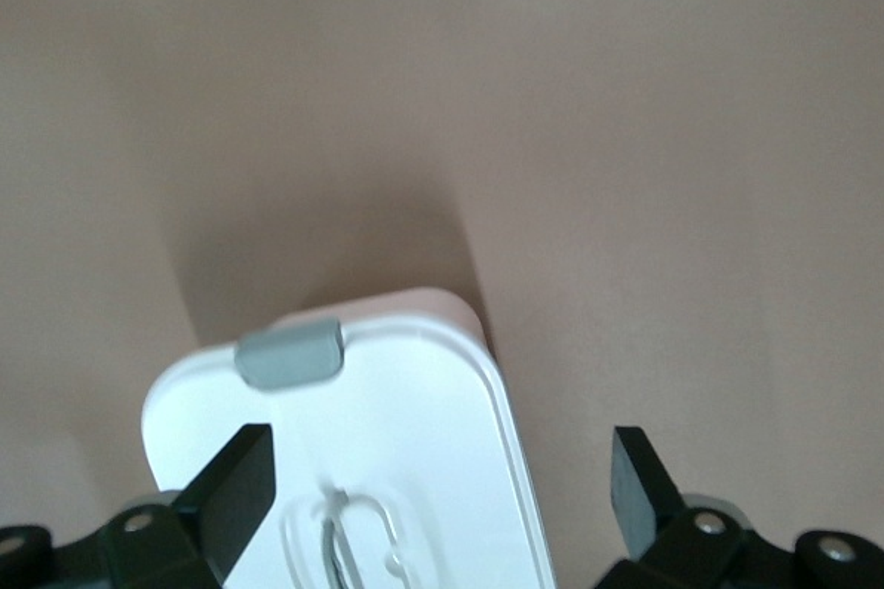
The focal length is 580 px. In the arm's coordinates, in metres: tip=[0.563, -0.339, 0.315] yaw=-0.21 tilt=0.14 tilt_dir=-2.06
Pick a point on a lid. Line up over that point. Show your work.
Lid: at (404, 484)
Where the gripper would land: (480, 232)
Error right in the picture ≈ -0.045 m
Error up in the picture ≈ -0.129 m
Picture right, in the arm's axes = (cos(yaw), sin(yaw)) = (cos(-0.21), sin(-0.21)) = (0.978, -0.208)
Picture up, in the arm's axes = (-sin(yaw), cos(yaw)) = (0.208, 0.978)
Move = error right × picture right + error up × picture up = -0.045 × (0.978, -0.208) + (-0.129) × (0.208, 0.978) = (-0.071, -0.117) m
Target = tip + move = (0.563, -0.339) + (-0.071, -0.117) = (0.492, -0.456) m
Distance to move = √((-0.071)² + (-0.117)²) = 0.137 m
Lined up to begin with (within 0.02 m)? 0.137 ≥ 0.02, so no
